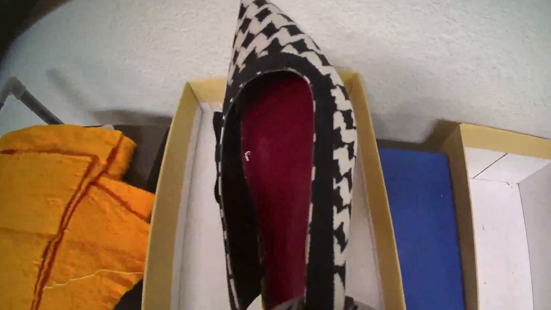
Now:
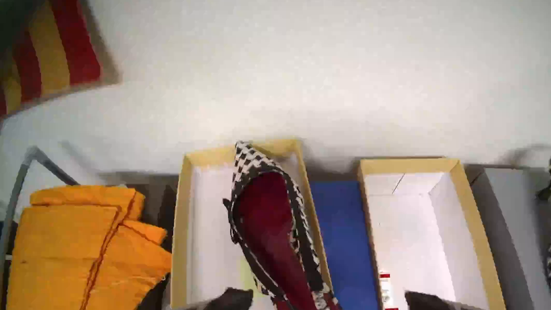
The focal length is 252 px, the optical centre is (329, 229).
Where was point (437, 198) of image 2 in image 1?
[530, 192]
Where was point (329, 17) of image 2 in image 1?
out of view
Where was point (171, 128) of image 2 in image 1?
[182, 46]
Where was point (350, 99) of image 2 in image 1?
[467, 28]
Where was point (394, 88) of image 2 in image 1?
[532, 28]
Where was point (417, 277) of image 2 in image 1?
[494, 294]
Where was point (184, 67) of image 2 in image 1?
out of view
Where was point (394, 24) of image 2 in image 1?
out of view
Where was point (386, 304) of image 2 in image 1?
out of view
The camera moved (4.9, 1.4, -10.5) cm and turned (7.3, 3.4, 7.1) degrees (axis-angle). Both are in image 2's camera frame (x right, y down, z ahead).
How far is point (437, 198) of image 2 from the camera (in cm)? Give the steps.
In image 1: (530, 192)
Lens distortion: too large to triangulate
Depth by eye ≈ 40.9 cm
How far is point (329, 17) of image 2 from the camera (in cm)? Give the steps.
In image 1: out of view, so can't triangulate
Depth by eye ≈ 19.9 cm
